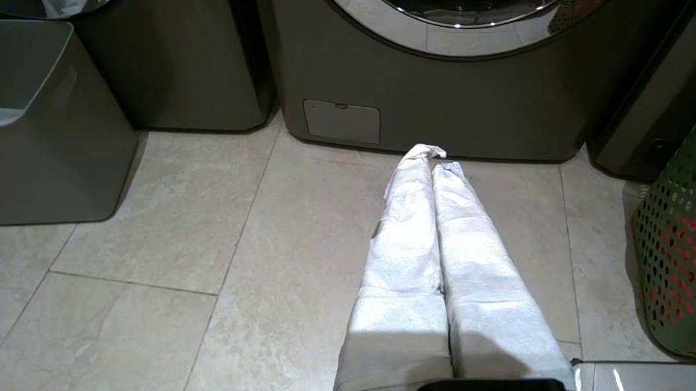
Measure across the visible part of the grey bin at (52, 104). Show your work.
True size ≈ 36.9 cm
Opposite edges: (52, 22), (52, 221)
Apparent size = 221 − 22 = 199 px
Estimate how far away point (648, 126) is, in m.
0.839
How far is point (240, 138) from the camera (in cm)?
99.9
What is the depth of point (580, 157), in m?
1.008
